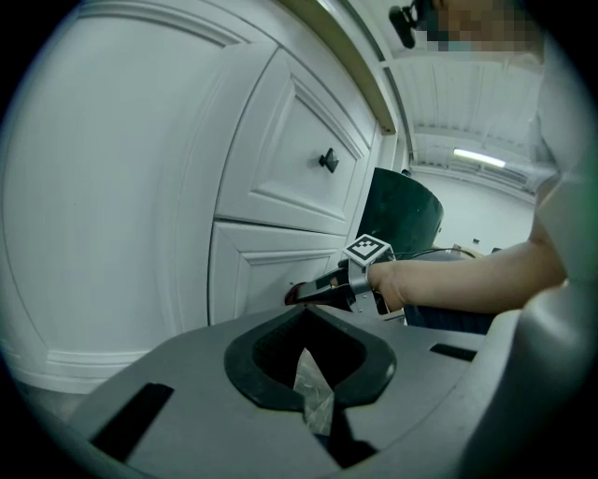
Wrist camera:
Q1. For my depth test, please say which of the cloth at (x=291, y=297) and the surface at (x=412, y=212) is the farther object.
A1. The surface at (x=412, y=212).

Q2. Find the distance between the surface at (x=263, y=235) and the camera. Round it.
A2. 6 inches.

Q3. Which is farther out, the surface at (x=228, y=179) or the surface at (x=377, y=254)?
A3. The surface at (x=377, y=254).

